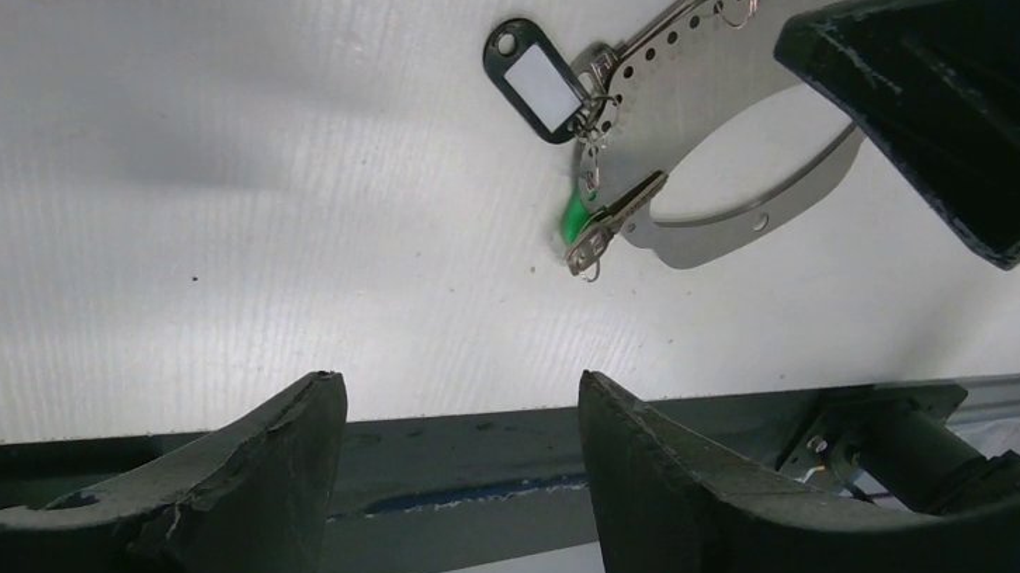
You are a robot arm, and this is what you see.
### What width must the gripper clear to close on the black key tag located at x=528, y=69?
approx. 21 mm

